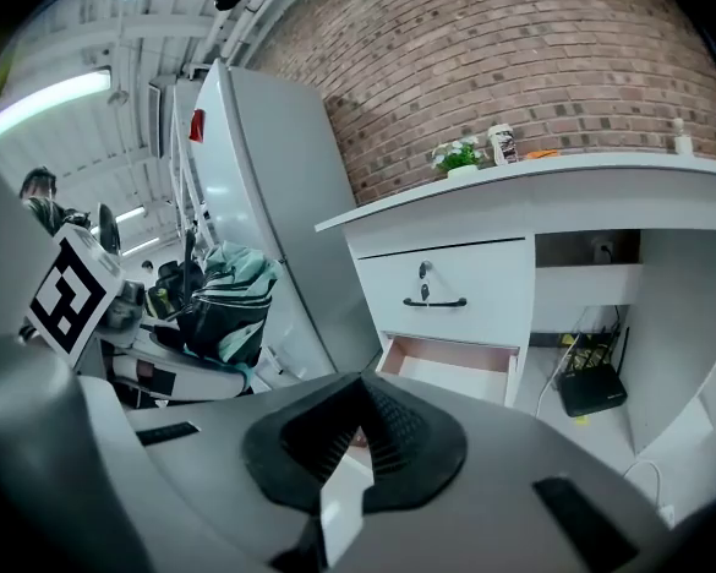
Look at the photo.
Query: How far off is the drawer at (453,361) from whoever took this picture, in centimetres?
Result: About 40.8 cm
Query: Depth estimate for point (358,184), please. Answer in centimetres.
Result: About 89.2 cm
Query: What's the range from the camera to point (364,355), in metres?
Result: About 0.895 m
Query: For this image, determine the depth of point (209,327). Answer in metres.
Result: About 0.129 m
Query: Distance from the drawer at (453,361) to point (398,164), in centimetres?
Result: About 80.1 cm
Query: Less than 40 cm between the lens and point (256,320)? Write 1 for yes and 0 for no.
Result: 1
